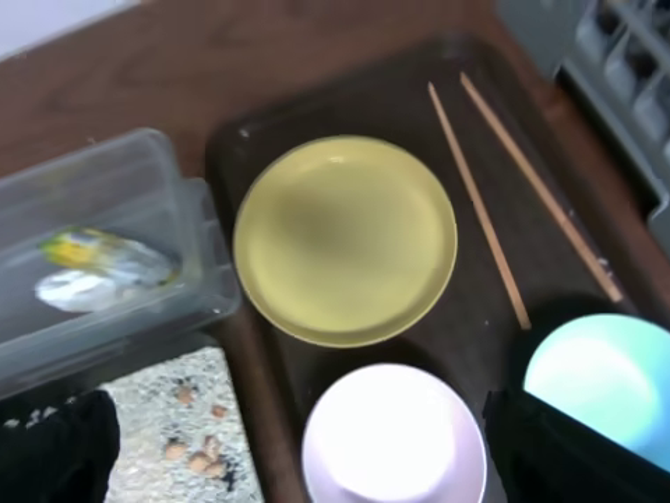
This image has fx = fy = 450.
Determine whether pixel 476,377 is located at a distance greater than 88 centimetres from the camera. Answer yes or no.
no
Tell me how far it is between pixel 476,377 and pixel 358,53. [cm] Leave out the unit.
32.6
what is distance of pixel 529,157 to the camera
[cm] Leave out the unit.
40.7
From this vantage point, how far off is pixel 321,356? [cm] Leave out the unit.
36.7
